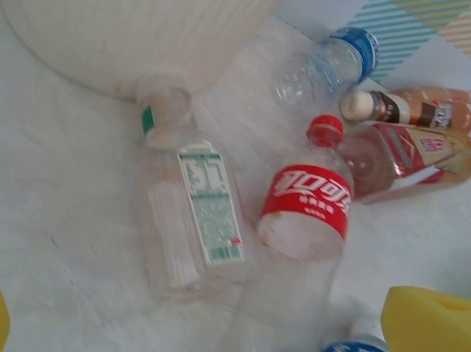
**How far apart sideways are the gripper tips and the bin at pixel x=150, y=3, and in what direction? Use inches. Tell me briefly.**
Roughly 1 inch left.

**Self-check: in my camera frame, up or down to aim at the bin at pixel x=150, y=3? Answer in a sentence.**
Shift up, then it points at the bin at pixel x=150, y=3.

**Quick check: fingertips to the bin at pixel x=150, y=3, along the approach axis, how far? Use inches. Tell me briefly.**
Something like 7 inches.

